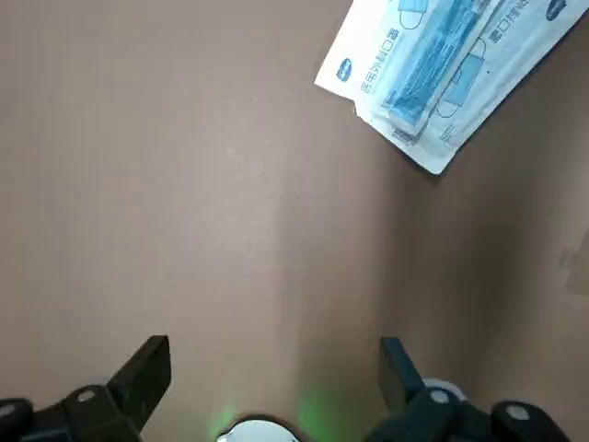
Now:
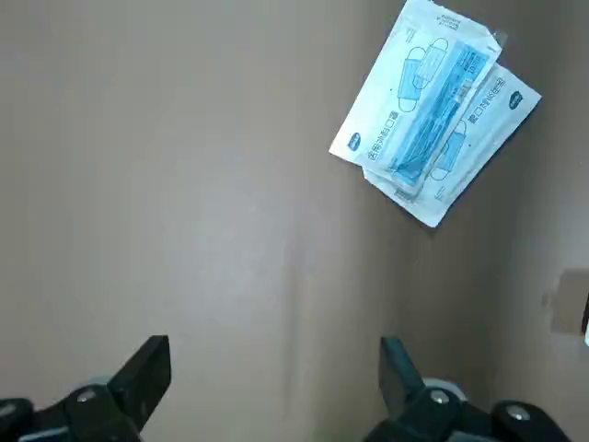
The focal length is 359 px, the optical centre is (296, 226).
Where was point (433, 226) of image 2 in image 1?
[437, 173]
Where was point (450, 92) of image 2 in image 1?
[467, 1]
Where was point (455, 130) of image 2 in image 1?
[470, 52]
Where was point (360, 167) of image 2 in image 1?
[351, 101]
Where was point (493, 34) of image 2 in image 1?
out of view
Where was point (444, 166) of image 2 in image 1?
[455, 99]
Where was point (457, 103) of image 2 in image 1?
[476, 15]
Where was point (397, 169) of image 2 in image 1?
[395, 105]
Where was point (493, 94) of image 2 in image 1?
[525, 1]
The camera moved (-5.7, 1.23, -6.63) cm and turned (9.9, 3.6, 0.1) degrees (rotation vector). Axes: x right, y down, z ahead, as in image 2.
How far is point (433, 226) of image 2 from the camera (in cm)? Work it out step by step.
In image 1: (437, 173)
Lens distortion: small
Corrected for the turn = (437, 173) rotated by (-9.9, -3.6, -0.1) degrees = (410, 236)
Shift in x = 410 - 433 = -23 px
Pixels from centre = 410 - 296 = 114 px
Depth = (focal length · move right - pixels from centre · move ahead) / shift = (359 · (-5.7) - 114 · (-6.63)) / (-23) = (-2046.3 - (-755.82)) / (-23) = -1290.48 / (-23) = 56.1 cm
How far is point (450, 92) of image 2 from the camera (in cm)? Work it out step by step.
In image 1: (467, 1)
Lens distortion: small
Corrected for the turn = (467, 1) rotated by (-9.9, -3.6, -0.1) degrees = (427, 84)
Shift in x = 427 - 450 = -23 px
Pixels from centre = 427 - 296 = 131 px
Depth = (focal length · move right - pixels from centre · move ahead) / shift = (359 · (-5.7) - 131 · (-6.63)) / (-23) = (-2046.3 - (-868.53)) / (-23) = -1177.77 / (-23) = 51.2 cm
